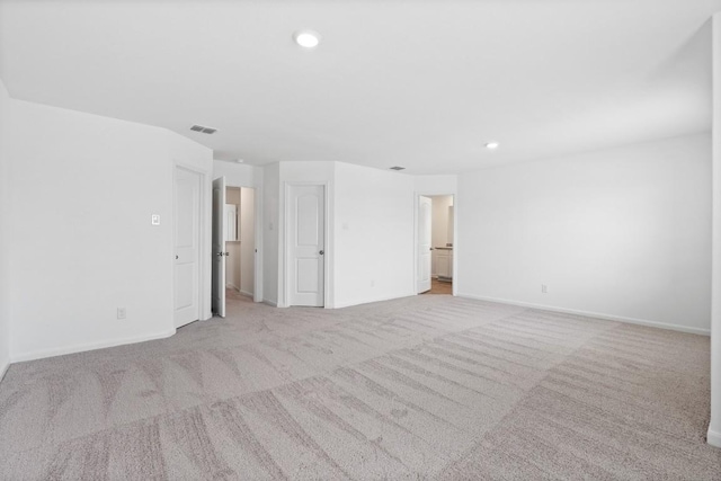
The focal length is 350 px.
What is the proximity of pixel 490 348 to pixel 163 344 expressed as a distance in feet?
11.4

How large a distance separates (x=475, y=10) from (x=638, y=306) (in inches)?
184

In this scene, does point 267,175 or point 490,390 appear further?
point 267,175

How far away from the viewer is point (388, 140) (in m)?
4.40

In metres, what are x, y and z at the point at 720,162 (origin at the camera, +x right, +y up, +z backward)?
(2.02, 0.44, -1.94)

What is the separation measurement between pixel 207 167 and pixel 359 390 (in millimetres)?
3668

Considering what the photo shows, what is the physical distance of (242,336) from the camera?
13.2 ft

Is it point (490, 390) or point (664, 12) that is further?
point (490, 390)

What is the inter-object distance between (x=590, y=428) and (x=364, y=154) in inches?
163

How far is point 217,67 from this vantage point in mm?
2537

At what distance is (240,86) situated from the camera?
2857mm

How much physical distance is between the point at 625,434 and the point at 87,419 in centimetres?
334

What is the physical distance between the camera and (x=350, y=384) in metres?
2.73

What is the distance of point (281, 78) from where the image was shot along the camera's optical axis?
2.71 m

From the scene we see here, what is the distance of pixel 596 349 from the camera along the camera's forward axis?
11.8 feet

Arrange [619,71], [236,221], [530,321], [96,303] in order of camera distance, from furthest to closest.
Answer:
1. [236,221]
2. [530,321]
3. [96,303]
4. [619,71]

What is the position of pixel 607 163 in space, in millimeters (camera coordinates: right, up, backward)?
(3473, 1076, -4859)

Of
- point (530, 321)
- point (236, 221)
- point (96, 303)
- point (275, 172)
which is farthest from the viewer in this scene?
point (236, 221)

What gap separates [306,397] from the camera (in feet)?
8.29

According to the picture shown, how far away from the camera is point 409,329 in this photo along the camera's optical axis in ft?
14.3

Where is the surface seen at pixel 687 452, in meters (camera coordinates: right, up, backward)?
(1.82, -1.18, -1.92)

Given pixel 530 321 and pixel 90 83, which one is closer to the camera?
pixel 90 83

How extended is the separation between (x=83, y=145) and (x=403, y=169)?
14.9ft
